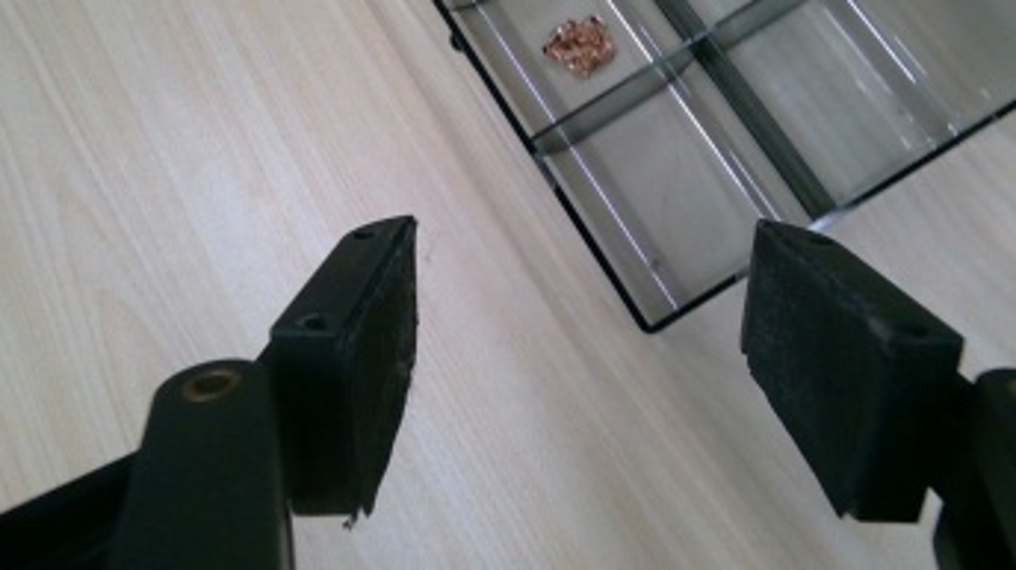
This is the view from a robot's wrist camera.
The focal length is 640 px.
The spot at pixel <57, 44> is 0.0cm above the tabletop.
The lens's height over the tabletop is 20.0cm.
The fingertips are 8.8cm off the tabletop.
